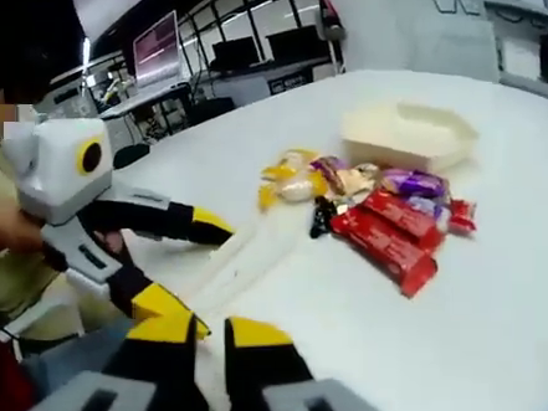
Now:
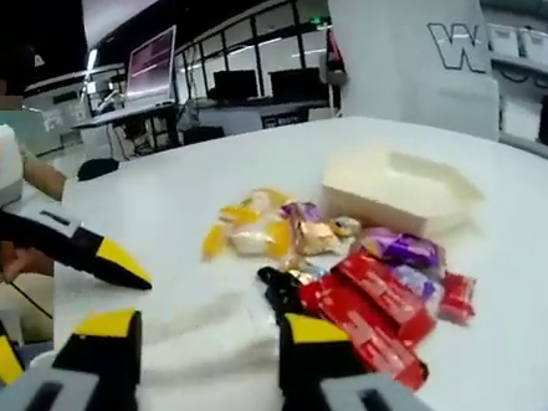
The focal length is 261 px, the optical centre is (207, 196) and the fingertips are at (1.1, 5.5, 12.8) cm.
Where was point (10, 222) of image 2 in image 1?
[109, 207]
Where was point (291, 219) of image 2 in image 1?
[324, 171]
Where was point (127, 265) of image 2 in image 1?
[218, 223]
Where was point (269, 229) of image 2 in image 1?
[307, 180]
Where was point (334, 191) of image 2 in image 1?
[353, 143]
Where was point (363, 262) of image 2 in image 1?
[382, 197]
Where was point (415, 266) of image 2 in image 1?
[425, 196]
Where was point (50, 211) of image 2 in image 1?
[140, 193]
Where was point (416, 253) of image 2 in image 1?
[425, 187]
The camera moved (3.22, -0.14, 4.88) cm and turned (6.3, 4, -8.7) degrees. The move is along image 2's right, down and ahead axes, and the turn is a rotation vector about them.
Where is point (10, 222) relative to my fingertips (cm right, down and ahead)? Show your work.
In image 1: (109, 207)
Lens distortion: too large to triangulate
Depth ≈ 15.9 cm
Right of the camera ≈ -15.2 cm
Down from the camera ≈ 2.1 cm
Offset = (right, down, depth) − fingertips = (-15.2, 2.1, 15.9) − (1.1, 5.5, 12.8) = (-16.3, -3.4, 3.1) cm
Would closing now pinch that exact spot? no
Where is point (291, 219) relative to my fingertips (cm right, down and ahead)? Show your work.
In image 1: (324, 171)
Lens distortion: too large to triangulate
Depth ≈ 22.5 cm
Right of the camera ≈ 7.5 cm
Down from the camera ≈ 2.1 cm
Offset = (right, down, depth) − fingertips = (7.5, 2.1, 22.5) − (1.1, 5.5, 12.8) = (6.4, -3.4, 9.7) cm
Would closing now pinch that exact spot? no
